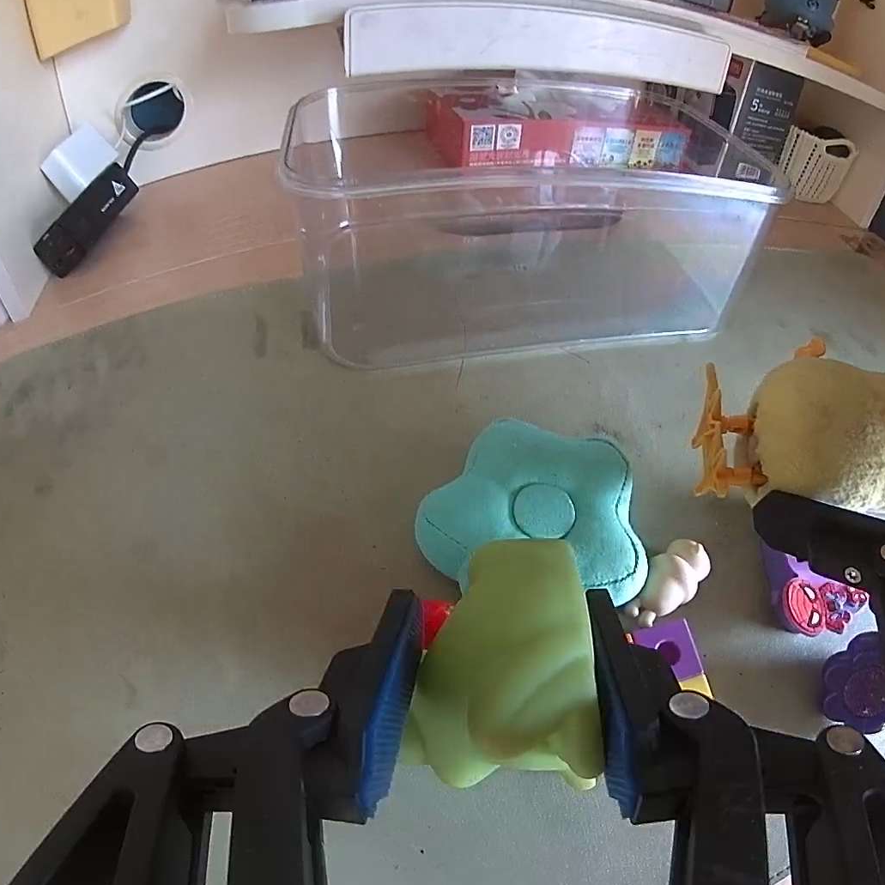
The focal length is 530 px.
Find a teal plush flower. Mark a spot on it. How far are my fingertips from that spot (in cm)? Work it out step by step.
Where the fingertips would meet: at (496, 606), depth: about 13.1 cm
Teal plush flower: at (527, 481), depth: about 17.7 cm
Forward = object depth - fingertip depth = 17.7 - 13.1 = 4.6 cm
Right of the fingertips: about 1.0 cm
Down from the fingertips: about -3.0 cm
Distance = sqrt(forward^2 + right^2 + down^2) = sqrt(4.6^2 + 1.0^2 + (-3.0)^2) = 5.6 cm
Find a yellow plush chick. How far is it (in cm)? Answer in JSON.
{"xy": [832, 432], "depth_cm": 12.4}
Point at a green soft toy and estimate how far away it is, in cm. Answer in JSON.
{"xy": [507, 675], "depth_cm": 8.4}
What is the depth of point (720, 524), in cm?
20.4
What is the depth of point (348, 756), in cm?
6.9
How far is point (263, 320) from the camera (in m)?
0.250
